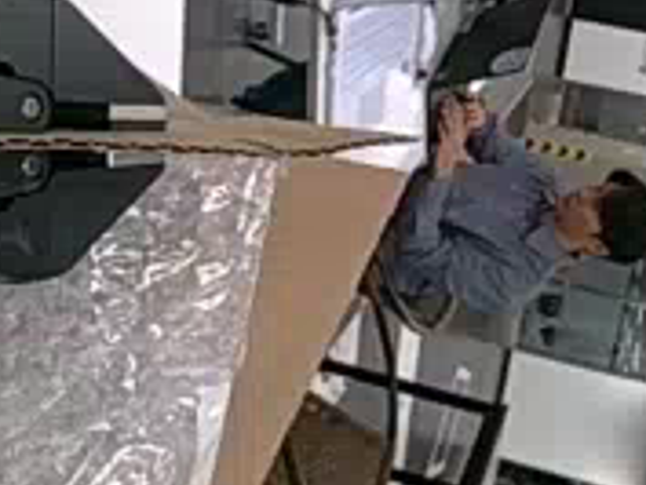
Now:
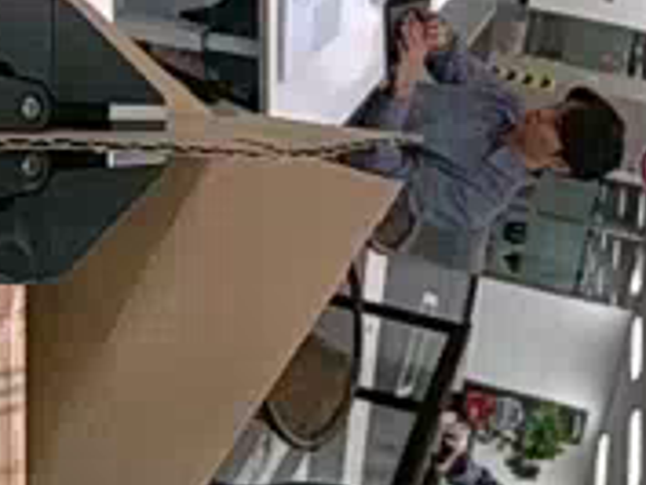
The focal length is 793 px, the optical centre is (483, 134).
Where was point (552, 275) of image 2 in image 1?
[588, 350]
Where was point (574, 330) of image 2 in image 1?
[611, 407]
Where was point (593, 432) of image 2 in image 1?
out of view
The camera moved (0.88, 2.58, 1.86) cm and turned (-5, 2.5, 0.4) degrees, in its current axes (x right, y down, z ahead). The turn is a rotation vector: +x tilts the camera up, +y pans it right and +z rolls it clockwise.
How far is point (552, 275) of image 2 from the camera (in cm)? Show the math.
In image 1: (588, 350)
Lens distortion: small
With the camera's turn undone = (588, 350) rotated by (5, -2.5, -0.4) degrees = (552, 276)
Parallax in y = 276 - 275 = 1 px, too small to triangulate
Depth: about 1058.0 cm
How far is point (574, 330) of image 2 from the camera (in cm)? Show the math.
In image 1: (611, 407)
Lens distortion: small
With the camera's turn undone = (611, 407) rotated by (5, -2.5, -0.4) degrees = (575, 330)
Parallax in x = 575 - 574 = 1 px, too small to triangulate
Depth: about 1050.7 cm
